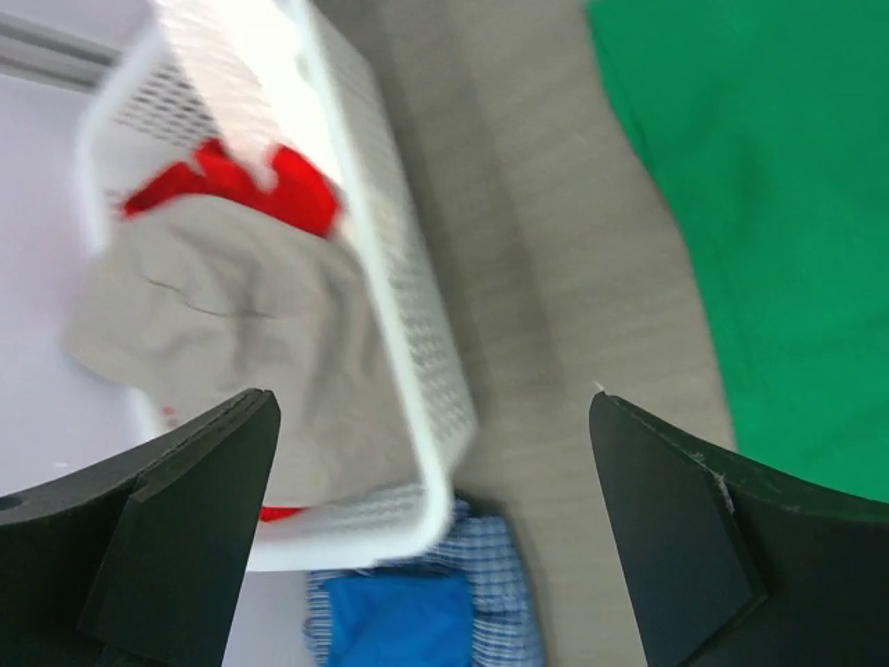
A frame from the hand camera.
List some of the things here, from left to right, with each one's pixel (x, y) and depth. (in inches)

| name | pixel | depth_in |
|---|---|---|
| white plastic basket | [146, 116] | 16.1 |
| gray cloth | [196, 302] | 11.9 |
| red cloth | [302, 198] | 12.3 |
| blue cloth | [377, 620] | 14.1 |
| blue checkered cloth | [506, 632] | 13.1 |
| green cloth | [763, 125] | 10.4 |

